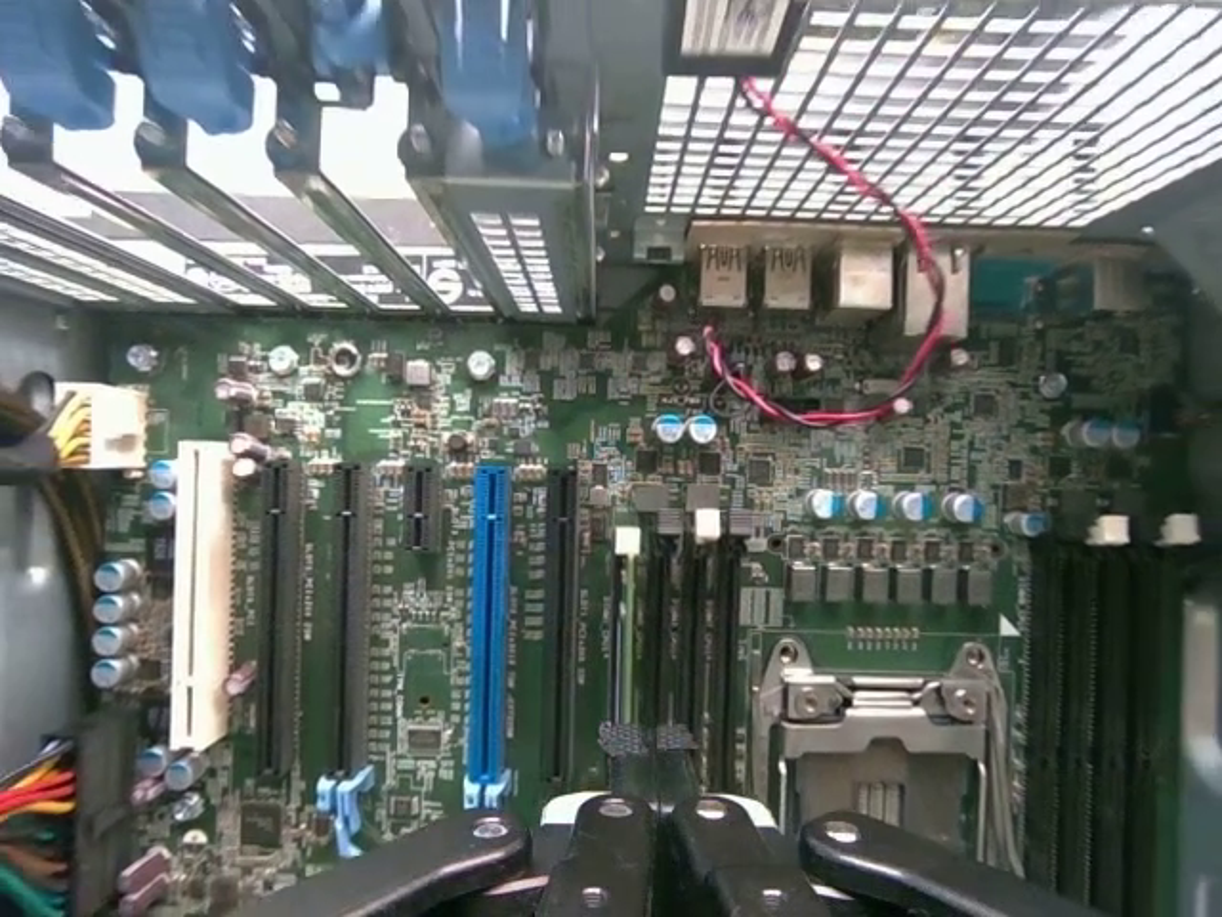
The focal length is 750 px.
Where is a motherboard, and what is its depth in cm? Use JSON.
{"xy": [506, 539], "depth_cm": 21.5}
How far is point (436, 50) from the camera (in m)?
0.104
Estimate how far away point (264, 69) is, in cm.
10.9
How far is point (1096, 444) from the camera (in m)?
0.217
